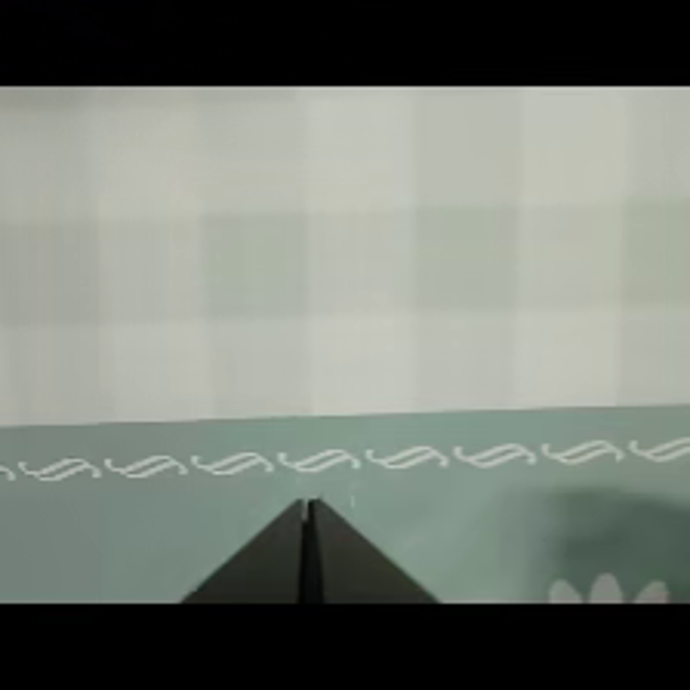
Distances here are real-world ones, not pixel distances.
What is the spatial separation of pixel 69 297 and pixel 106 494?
0.084 metres

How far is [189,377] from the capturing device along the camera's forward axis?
11.35 inches

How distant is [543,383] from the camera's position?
28.8cm

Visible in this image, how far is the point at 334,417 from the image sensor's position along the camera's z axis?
11.49 inches

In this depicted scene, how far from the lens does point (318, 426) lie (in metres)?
0.293

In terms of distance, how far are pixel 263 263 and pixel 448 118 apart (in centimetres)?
8.9

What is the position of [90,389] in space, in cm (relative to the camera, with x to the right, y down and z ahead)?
(-8.6, 0.3, 29.0)

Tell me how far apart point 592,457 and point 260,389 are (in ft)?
0.463

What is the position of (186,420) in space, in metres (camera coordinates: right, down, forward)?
(-0.047, 0.015, 0.292)

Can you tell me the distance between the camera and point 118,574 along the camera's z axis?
1.013 feet

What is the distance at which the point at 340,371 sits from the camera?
0.943ft

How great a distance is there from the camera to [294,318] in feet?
0.928

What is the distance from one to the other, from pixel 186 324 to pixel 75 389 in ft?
0.176

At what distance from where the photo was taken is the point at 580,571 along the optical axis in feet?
1.004

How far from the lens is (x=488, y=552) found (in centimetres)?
30.5

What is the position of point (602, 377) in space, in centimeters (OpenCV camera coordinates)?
(12.3, -0.2, 28.6)

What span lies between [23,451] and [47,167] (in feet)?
0.379

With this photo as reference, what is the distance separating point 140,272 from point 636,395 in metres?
0.206
